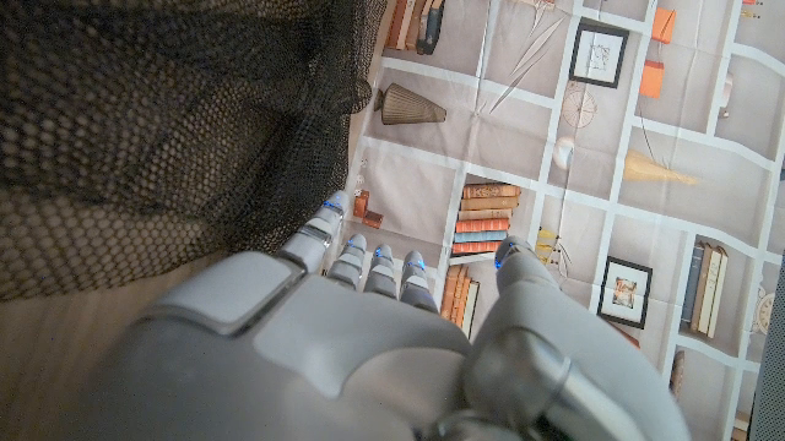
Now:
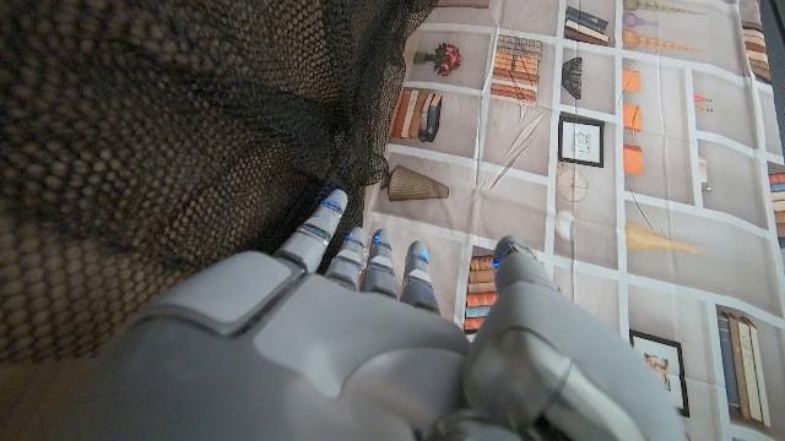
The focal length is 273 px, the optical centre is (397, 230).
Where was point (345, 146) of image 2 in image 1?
[321, 72]
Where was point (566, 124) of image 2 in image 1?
[584, 33]
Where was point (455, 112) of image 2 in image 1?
[460, 16]
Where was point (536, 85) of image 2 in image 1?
out of view
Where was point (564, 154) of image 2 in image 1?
[576, 72]
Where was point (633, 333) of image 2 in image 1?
[610, 260]
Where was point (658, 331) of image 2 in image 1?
[634, 258]
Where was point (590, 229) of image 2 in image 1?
[589, 158]
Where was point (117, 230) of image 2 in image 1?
[86, 186]
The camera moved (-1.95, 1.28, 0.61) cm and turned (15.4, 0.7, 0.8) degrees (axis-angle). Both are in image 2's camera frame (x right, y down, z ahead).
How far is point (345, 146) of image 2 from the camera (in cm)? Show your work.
In image 1: (321, 72)
Lens distortion: small, but non-square pixels can throw off triangulation
Depth by eye ≈ 22.8 cm
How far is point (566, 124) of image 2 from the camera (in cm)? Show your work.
In image 1: (584, 33)
Lens distortion: small, but non-square pixels can throw off triangulation
Depth by eye ≈ 59.5 cm
